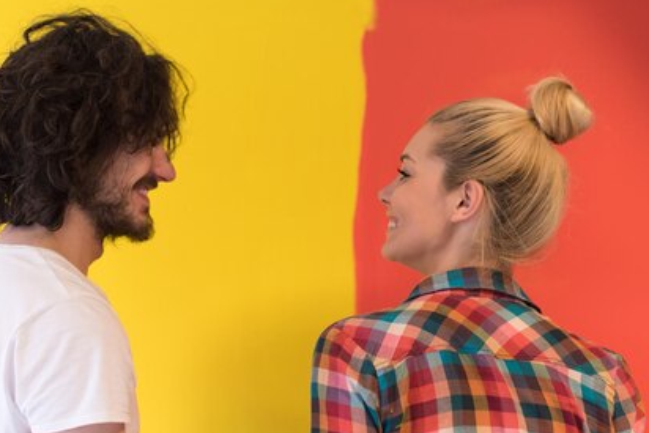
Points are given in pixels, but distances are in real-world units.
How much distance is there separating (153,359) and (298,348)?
23 centimetres

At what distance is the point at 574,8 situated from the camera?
1.85 metres

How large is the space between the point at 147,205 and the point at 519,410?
0.47 metres

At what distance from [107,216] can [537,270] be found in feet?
2.90

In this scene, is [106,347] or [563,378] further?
[563,378]

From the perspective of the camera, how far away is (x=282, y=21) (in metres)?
1.80

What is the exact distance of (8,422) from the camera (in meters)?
1.06

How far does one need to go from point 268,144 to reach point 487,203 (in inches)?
21.2

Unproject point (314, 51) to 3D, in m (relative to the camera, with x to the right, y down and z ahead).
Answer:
(-0.02, -0.27, 1.80)

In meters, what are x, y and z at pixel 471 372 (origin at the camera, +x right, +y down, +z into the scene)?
(0.16, 0.17, 1.23)

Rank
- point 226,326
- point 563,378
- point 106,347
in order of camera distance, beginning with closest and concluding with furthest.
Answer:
point 106,347 → point 563,378 → point 226,326

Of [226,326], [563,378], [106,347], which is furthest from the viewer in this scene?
[226,326]

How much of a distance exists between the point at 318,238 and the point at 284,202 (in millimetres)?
81

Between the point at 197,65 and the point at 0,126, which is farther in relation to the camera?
the point at 197,65

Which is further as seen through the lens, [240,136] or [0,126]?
[240,136]

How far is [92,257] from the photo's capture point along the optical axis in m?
1.20

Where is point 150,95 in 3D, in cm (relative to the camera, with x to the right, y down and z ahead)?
(-19, -13, 121)

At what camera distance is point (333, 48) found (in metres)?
1.81

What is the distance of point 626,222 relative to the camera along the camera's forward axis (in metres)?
1.85

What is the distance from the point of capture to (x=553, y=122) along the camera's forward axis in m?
1.38

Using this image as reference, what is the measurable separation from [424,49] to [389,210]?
1.56 ft

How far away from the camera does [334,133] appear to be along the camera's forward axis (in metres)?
1.80

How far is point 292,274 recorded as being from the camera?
5.85 ft
